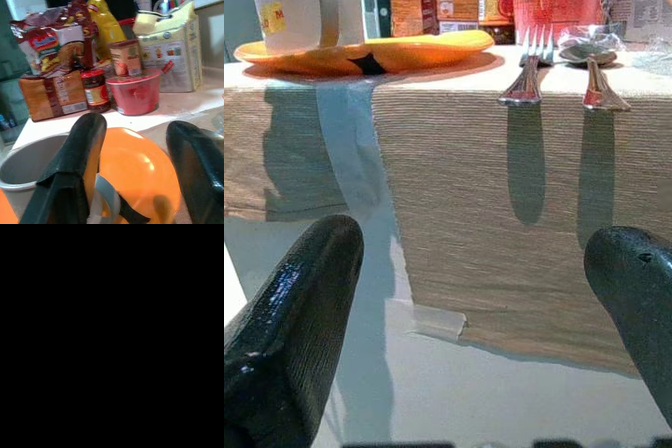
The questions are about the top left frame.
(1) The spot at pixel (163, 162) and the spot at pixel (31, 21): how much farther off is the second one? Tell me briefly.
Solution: 241 millimetres, approximately.
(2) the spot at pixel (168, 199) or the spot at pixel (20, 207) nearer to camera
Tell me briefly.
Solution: The spot at pixel (20, 207) is the nearer one.
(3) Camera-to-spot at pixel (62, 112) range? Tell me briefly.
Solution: Roughly 541 millimetres from the viewpoint.
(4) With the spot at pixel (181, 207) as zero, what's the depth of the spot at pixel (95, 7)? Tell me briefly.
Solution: 307 millimetres more distance.
